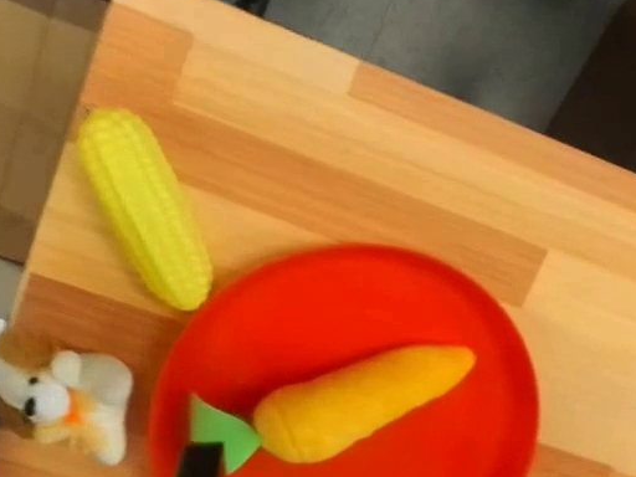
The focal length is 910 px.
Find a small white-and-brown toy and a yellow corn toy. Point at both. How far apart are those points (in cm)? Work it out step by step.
Small white-and-brown toy: pixel (60, 388), depth ≈ 39.4 cm
Yellow corn toy: pixel (138, 189), depth ≈ 37.4 cm
Offset across the image ≈ 9.0 cm
Depth offset = 39.4 - 37.4 = 2.0 cm
Distance = √(offset across the image² + depth offset²) = √(9.0² + 2.0²) = 9.2 cm
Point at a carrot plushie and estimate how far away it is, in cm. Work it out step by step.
Location: (326, 413)
Opposite edges: (326, 374), (344, 450)
Size in the image = √((344 - 326)² + (450 - 374)²) = 78 px
True size ≈ 3.6 cm
Distance = focal length × true size / size in the image = 910 × 3.6 / 78 = 42.0 cm
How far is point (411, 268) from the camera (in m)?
0.42
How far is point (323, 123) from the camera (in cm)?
40.4
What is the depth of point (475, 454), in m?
0.45
